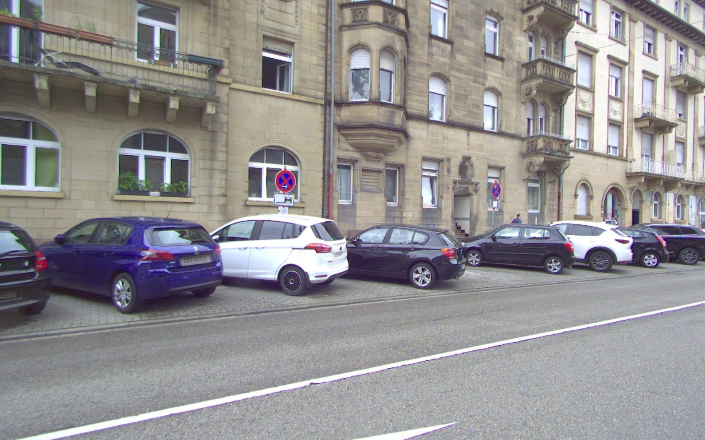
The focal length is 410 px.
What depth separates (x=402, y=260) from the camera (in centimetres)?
985

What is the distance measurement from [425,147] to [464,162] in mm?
2729

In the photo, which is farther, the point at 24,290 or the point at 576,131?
the point at 576,131

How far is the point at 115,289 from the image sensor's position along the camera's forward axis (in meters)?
6.70

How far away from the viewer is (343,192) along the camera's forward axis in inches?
644

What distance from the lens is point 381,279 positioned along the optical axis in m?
10.3

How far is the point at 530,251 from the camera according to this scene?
537 inches

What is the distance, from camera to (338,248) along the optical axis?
29.7ft

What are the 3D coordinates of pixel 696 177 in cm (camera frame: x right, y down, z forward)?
(2683, -318, 3283)

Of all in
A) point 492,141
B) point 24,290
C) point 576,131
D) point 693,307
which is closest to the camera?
point 24,290

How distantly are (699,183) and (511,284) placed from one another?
3153cm

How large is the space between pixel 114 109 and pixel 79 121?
3.06 ft

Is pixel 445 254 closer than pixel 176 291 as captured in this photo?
No

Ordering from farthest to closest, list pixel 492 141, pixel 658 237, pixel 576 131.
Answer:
pixel 576 131
pixel 492 141
pixel 658 237

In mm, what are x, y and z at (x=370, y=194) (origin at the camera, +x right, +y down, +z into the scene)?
(724, -983, 16621)

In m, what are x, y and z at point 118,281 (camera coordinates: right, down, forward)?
(-3.80, 0.97, 6.64)

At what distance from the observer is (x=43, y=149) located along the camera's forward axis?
36.3 feet

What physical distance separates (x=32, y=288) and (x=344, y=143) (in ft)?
38.4

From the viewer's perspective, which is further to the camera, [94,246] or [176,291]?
[176,291]

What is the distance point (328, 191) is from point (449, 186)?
648 cm

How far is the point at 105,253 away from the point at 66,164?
5.79m

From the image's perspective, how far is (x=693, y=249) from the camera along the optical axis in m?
18.2

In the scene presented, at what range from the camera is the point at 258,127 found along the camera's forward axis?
14.1 meters
